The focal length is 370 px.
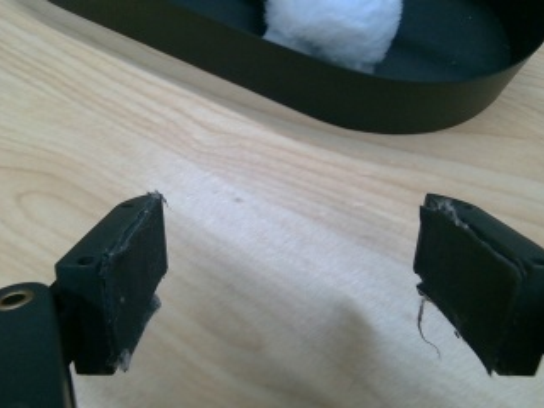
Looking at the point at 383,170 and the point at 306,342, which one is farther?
the point at 383,170

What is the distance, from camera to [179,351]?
112mm

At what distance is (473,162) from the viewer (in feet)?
0.520

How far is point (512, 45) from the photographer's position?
0.628ft

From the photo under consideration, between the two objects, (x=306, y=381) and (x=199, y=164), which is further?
(x=199, y=164)

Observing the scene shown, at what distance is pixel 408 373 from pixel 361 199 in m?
0.062

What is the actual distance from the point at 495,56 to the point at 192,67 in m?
0.153

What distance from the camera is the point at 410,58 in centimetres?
18.6

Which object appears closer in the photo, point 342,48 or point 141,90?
point 342,48

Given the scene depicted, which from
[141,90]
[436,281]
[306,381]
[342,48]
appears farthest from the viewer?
[141,90]

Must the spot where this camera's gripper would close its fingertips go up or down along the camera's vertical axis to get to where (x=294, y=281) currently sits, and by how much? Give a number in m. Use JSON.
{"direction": "down", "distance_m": 0.020}

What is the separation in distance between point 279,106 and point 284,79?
0.049 feet

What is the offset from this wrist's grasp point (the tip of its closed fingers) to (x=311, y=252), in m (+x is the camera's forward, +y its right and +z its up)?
(0.019, 0.009, -0.011)

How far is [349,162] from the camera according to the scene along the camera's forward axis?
0.502ft

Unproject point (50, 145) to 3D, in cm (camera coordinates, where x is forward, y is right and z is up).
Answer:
(14.6, -9.0, 2.4)

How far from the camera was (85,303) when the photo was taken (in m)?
0.064

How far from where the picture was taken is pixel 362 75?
13.7cm

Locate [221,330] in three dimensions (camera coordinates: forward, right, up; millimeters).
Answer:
(116, -16, -40)

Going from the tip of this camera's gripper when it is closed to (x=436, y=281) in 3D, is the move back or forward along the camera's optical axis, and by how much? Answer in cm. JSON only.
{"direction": "back", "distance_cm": 2.2}

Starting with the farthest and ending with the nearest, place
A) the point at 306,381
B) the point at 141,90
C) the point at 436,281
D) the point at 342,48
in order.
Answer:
the point at 141,90 → the point at 342,48 → the point at 306,381 → the point at 436,281

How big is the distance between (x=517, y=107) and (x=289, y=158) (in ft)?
0.379

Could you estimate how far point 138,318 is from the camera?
7.9 cm

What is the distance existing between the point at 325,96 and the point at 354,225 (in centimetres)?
5.4

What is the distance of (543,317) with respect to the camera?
6.8 cm

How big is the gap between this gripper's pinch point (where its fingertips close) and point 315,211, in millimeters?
30

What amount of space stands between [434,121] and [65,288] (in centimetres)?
15.0

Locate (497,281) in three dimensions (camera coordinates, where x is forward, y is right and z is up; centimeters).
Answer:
(7.1, 4.3, -1.5)
